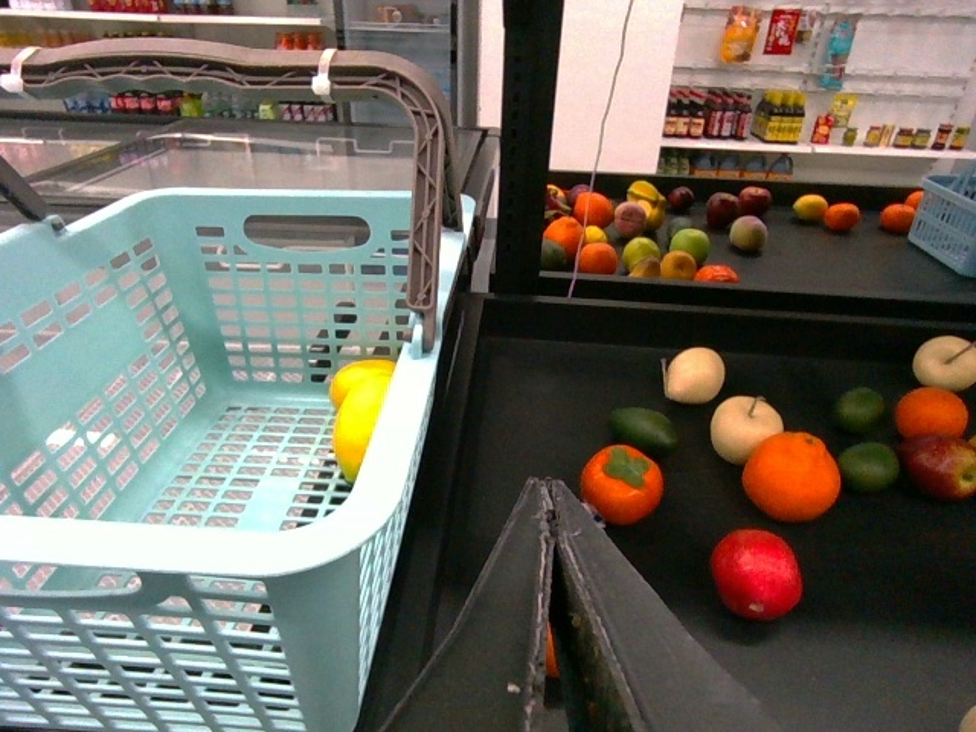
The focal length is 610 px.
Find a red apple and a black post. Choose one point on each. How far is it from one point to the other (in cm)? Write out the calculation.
Red apple: pixel (937, 461), depth: about 68.5 cm
Black post: pixel (534, 23), depth: about 77.7 cm
Difference in the image plane: about 71.2 cm
Depth difference = 77.7 - 68.5 = 9.2 cm
Total distance = sqrt(difference in the image plane^2 + depth difference^2) = sqrt(71.2^2 + 9.2^2) = 71.8 cm
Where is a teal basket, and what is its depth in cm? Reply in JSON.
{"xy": [943, 227], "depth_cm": 135.3}
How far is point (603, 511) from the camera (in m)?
0.635
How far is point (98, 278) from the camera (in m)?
0.420
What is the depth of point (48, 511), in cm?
36.7
